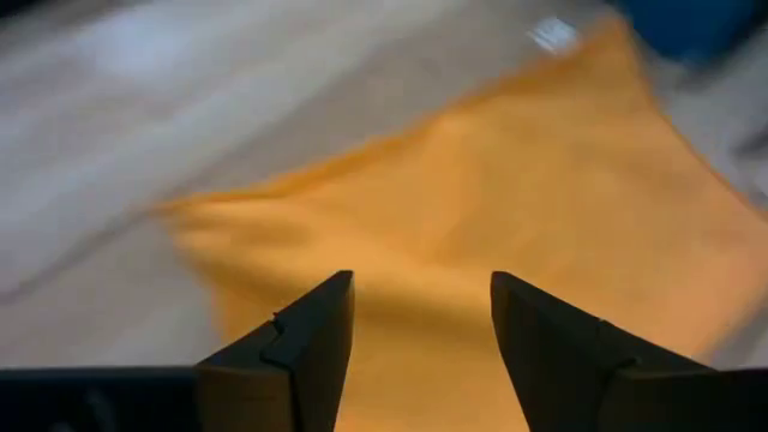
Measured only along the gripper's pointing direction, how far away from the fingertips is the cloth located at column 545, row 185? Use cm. 12.7 cm
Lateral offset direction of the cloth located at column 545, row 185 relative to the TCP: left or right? right
